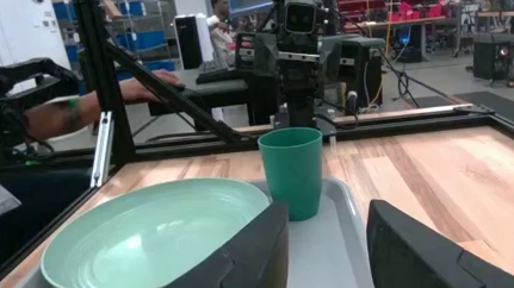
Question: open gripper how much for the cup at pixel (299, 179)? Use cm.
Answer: 6.5 centimeters

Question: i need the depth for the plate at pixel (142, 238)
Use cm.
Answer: 47.7 centimeters

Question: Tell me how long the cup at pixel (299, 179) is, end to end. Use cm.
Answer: 11.8 centimeters

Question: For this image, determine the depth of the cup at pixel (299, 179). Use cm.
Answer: 45.3 centimeters

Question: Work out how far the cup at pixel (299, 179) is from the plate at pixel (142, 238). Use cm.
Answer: 21.0 centimeters

